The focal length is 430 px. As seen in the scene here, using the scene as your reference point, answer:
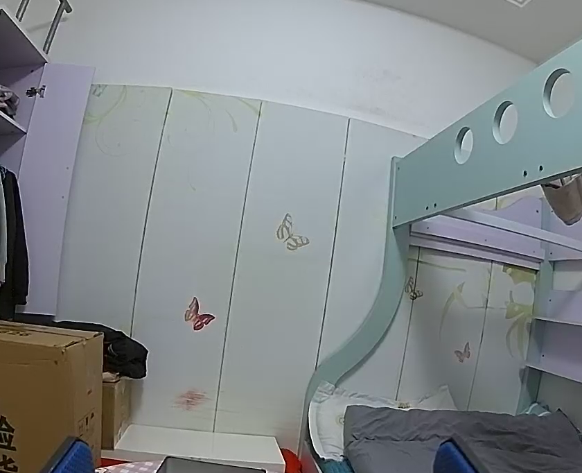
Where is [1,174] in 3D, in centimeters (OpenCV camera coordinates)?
(-106.9, -28.5, 133.9)

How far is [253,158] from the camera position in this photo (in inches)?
70.74

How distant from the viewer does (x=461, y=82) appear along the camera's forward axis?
2057mm

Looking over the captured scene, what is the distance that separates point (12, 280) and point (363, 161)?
60.10 inches

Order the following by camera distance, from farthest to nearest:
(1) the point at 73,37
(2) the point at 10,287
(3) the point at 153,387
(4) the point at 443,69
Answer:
(4) the point at 443,69, (1) the point at 73,37, (3) the point at 153,387, (2) the point at 10,287

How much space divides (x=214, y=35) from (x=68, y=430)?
1.75 metres

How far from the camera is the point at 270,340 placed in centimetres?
171.9

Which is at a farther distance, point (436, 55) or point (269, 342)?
point (436, 55)

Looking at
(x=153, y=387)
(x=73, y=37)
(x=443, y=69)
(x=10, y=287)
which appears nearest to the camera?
(x=10, y=287)

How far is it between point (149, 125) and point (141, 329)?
2.846ft

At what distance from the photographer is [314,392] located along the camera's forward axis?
1.68m

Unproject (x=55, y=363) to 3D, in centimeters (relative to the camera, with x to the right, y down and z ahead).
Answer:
(-58.8, 29.6, 92.2)

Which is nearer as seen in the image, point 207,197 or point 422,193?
point 422,193

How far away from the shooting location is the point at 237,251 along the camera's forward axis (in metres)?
1.74

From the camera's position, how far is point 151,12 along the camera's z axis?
6.009 ft

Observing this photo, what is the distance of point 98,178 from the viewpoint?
168.1cm

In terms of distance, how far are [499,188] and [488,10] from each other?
144.2cm

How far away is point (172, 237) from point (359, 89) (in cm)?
109.4

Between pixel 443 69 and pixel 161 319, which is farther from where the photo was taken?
pixel 443 69

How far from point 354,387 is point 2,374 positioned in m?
1.37

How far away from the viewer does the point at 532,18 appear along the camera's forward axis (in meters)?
1.80

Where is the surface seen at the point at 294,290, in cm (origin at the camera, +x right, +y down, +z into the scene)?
(1.3, 22.2, 175.6)

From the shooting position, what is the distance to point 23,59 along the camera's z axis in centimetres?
152.6
